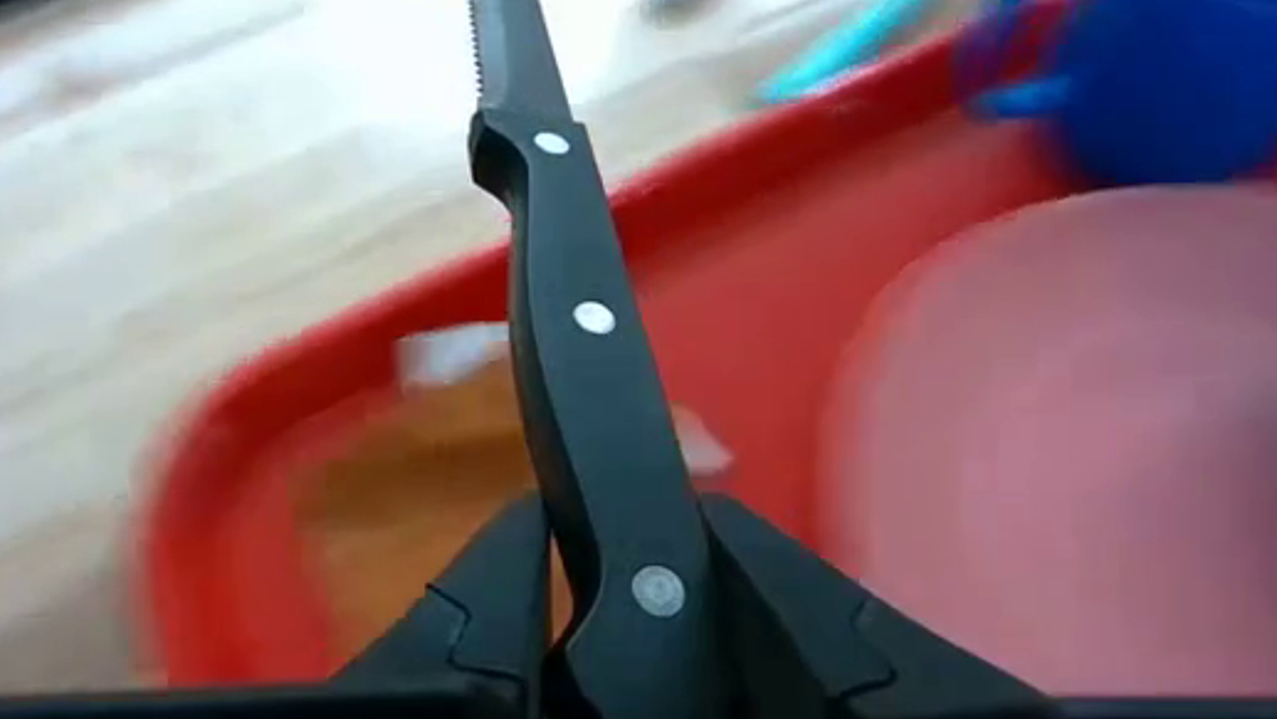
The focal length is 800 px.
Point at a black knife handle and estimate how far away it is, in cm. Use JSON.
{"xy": [638, 675], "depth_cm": 8.1}
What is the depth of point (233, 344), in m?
0.310
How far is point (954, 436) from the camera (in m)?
0.252
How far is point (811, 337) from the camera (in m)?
0.282
